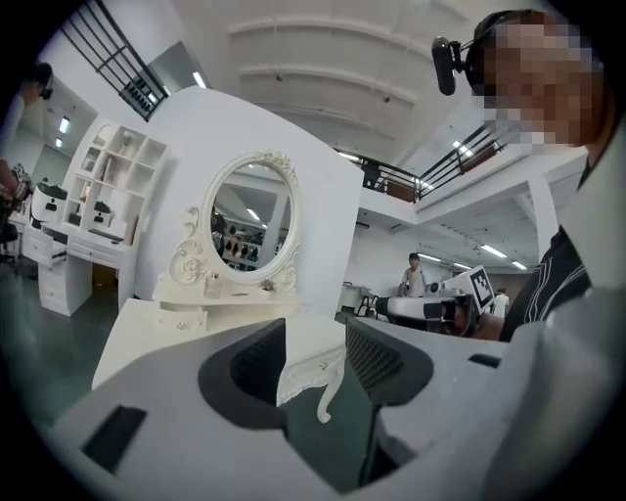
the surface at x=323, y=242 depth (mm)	1149
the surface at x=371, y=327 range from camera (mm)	90
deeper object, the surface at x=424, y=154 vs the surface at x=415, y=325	surface at x=424, y=154
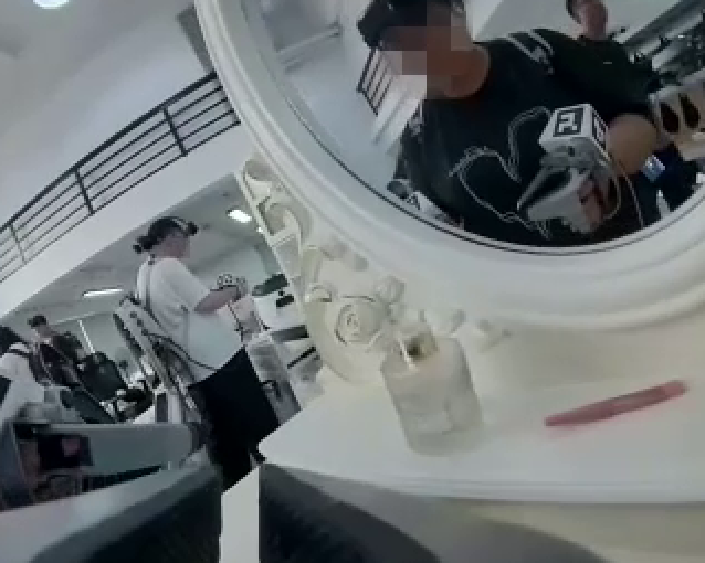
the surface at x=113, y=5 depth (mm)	2956
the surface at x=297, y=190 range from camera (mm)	355
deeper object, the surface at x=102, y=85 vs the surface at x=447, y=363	surface at x=102, y=85
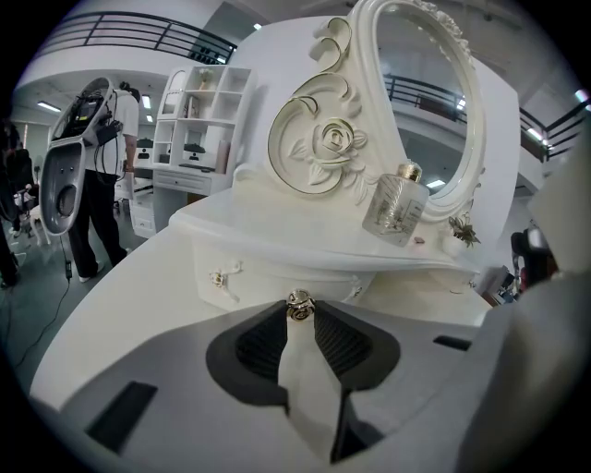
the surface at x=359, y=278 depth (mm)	123
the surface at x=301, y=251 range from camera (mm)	83
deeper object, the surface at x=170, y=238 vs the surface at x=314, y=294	surface at x=170, y=238
